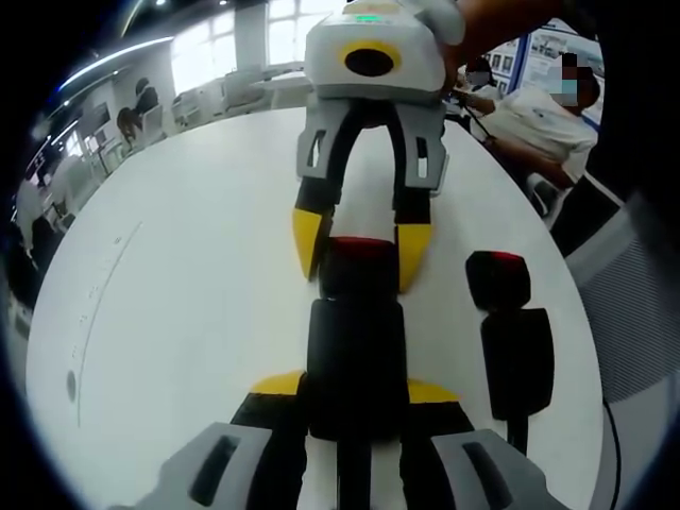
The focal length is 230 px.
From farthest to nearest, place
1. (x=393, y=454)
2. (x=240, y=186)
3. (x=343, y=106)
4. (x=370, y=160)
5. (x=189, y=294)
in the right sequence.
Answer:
(x=370, y=160) → (x=240, y=186) → (x=189, y=294) → (x=343, y=106) → (x=393, y=454)

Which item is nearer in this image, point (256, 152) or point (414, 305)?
point (414, 305)

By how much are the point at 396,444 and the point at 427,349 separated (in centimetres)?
6.6

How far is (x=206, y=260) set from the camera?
0.177 m

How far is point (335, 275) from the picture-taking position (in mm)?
146

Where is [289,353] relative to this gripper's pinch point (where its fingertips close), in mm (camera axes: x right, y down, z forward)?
(-41, -8, 21)

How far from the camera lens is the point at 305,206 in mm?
147

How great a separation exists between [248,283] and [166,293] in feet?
0.285

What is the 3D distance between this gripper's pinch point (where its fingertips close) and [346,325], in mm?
32

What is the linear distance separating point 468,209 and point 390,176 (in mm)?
101

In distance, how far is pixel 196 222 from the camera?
20.6 centimetres

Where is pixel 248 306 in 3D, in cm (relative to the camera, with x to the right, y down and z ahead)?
(-7.3, 2.3, 15.4)

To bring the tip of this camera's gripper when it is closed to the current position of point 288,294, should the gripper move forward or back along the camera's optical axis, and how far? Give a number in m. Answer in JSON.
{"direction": "forward", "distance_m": 0.045}

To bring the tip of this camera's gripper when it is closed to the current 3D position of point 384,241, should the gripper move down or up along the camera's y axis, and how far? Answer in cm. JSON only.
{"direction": "up", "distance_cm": 8.2}

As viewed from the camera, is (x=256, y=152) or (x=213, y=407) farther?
(x=256, y=152)

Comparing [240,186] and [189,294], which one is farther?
[240,186]

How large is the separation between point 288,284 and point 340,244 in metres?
0.049

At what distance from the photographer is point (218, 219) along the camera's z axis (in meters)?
0.208

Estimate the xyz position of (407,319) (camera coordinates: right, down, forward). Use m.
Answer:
(0.041, 0.031, 0.152)

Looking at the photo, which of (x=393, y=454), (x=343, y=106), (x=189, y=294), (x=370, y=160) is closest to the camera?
(x=393, y=454)

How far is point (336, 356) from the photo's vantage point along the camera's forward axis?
108 mm

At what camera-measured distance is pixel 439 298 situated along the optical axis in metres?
0.162

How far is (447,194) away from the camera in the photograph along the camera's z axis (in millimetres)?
241

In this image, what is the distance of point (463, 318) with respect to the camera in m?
0.152

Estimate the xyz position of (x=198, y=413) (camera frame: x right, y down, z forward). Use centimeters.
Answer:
(-10.0, 9.3, 10.5)

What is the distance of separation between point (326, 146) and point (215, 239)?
13.8 centimetres

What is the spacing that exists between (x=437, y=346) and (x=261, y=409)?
0.116 m
